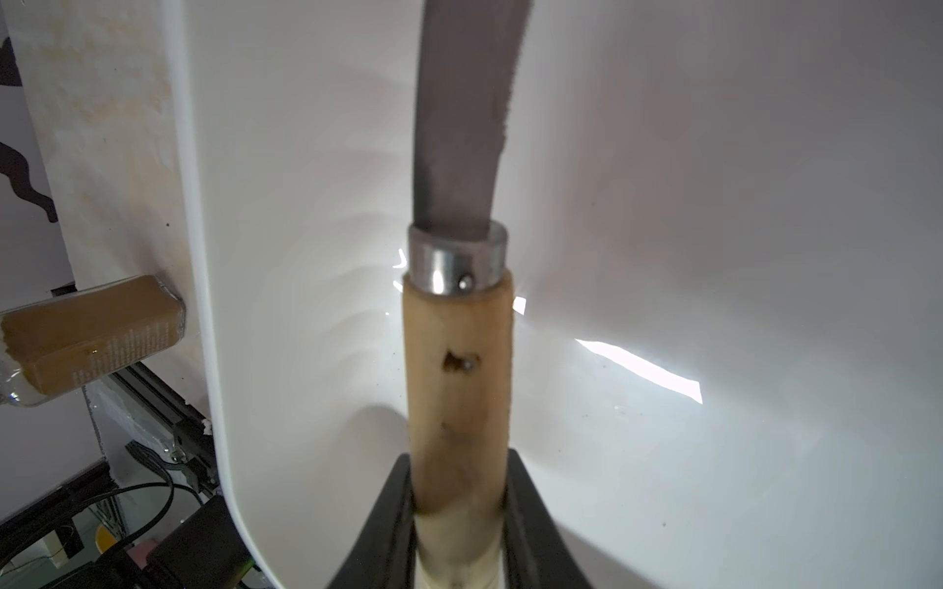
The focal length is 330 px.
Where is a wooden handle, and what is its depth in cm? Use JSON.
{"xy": [457, 330], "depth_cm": 5.6}
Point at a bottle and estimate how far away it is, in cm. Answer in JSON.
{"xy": [76, 336], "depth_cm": 19.6}
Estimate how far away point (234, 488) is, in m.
0.12
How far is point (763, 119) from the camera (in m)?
0.08
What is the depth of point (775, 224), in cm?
8.7
